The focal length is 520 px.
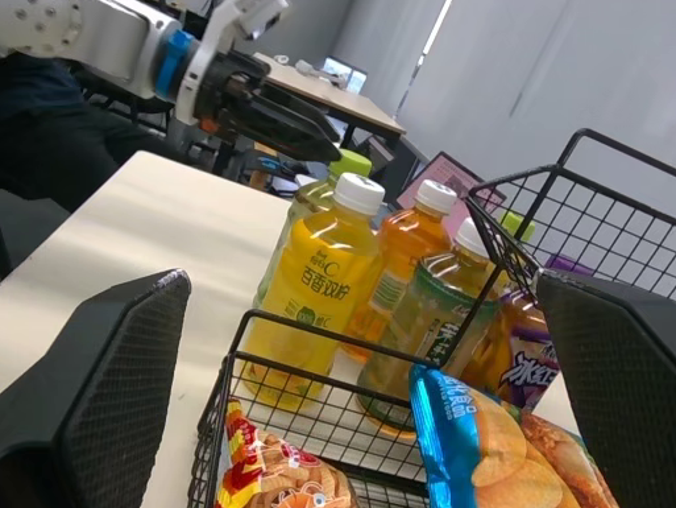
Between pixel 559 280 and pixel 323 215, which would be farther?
pixel 323 215

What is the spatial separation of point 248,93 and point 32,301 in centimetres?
21.2

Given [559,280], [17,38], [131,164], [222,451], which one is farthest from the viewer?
[131,164]

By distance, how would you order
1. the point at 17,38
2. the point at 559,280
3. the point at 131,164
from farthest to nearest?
the point at 131,164
the point at 17,38
the point at 559,280

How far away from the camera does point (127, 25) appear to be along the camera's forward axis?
35.0 centimetres

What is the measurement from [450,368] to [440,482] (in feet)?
0.403

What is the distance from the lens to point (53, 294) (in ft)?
1.207

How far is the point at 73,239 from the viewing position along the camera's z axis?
421 millimetres

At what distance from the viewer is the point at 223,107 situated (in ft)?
1.242

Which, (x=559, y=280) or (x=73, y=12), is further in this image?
(x=73, y=12)

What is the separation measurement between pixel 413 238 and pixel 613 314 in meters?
0.328

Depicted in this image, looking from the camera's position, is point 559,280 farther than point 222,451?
No

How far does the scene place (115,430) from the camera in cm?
6.7

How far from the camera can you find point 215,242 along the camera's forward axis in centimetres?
53.7

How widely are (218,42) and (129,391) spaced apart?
1.143 feet

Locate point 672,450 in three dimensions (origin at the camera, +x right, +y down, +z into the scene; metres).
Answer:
(0.042, 0.025, 0.066)

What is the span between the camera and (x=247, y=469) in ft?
0.721

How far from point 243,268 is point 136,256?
0.338 ft

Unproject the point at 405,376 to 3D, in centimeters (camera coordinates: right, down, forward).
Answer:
(4.6, 8.3, 35.6)

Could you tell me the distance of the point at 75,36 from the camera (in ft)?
1.134

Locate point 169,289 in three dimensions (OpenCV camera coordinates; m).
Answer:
(-0.029, 0.006, 0.090)

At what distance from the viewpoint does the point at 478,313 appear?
1.123ft

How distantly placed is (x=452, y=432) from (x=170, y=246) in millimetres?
321
